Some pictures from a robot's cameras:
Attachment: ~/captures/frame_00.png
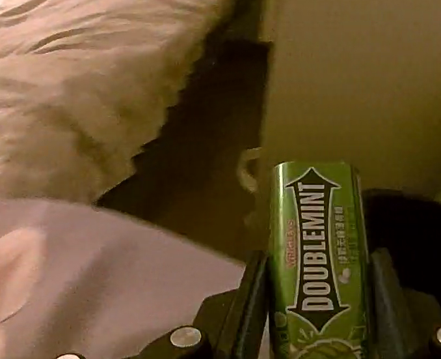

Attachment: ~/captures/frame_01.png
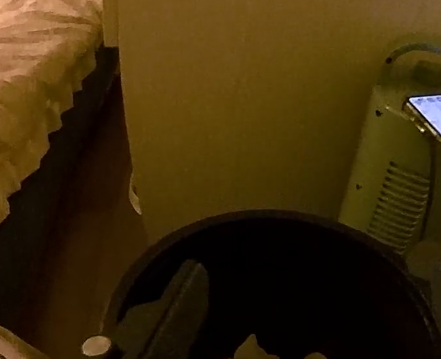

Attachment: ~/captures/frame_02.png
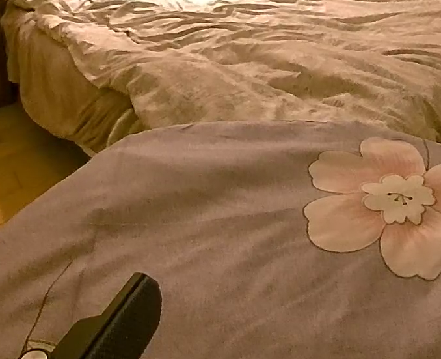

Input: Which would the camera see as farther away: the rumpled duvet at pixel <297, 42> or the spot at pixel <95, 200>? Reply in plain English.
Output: The rumpled duvet at pixel <297, 42>, by depth.
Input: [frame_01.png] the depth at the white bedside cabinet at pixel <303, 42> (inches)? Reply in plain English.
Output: 17.6 in from the camera.
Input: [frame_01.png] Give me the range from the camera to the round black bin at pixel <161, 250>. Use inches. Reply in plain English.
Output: Depth: 13.5 in.
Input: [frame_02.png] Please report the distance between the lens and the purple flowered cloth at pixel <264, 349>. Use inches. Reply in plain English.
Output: It's roughly 8.1 in from the lens.
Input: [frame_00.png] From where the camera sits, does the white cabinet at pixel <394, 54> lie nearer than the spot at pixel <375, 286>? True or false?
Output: false
